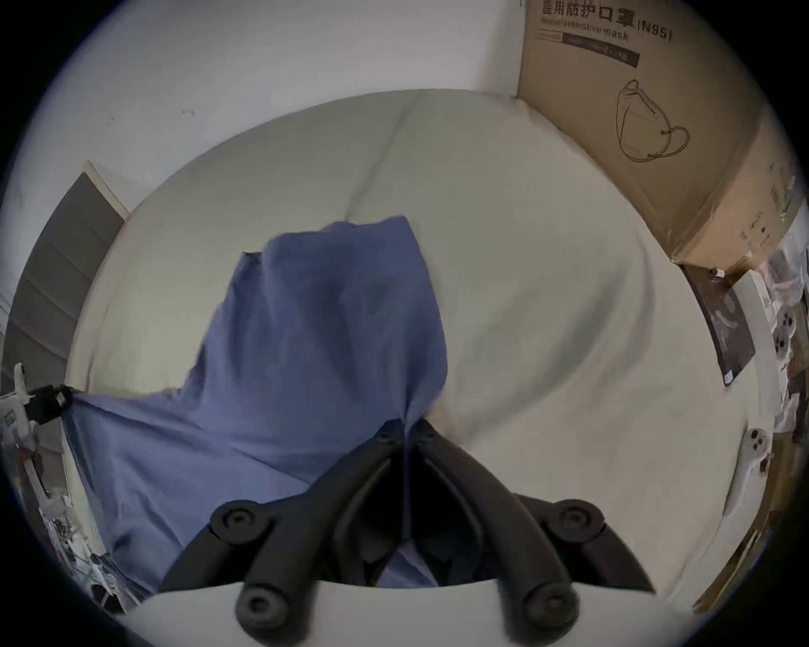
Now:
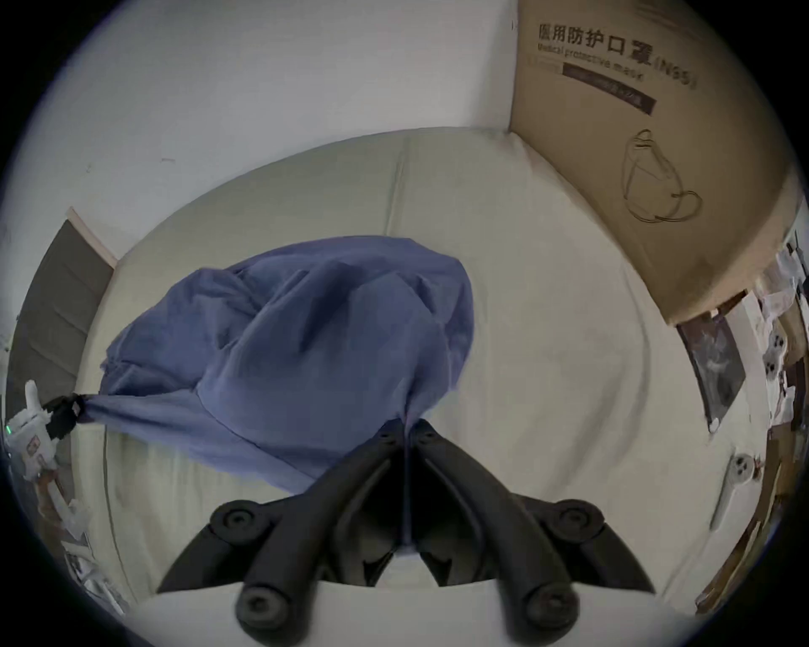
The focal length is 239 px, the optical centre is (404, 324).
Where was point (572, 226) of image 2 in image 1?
[567, 163]
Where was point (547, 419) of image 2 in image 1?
[537, 301]
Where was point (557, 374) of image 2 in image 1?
[547, 262]
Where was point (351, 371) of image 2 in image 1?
[327, 236]
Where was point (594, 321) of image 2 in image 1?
[588, 230]
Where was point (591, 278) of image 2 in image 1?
[584, 199]
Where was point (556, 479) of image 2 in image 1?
[554, 374]
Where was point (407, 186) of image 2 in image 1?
[408, 124]
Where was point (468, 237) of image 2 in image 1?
[459, 155]
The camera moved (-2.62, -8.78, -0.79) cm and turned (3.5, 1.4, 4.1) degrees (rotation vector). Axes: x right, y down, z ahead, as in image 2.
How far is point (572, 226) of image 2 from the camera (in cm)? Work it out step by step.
In image 1: (567, 163)
Lens distortion: too large to triangulate
Depth ≈ 25.3 cm
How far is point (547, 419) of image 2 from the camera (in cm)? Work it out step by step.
In image 1: (537, 301)
Lens distortion: too large to triangulate
Depth ≈ 15.7 cm
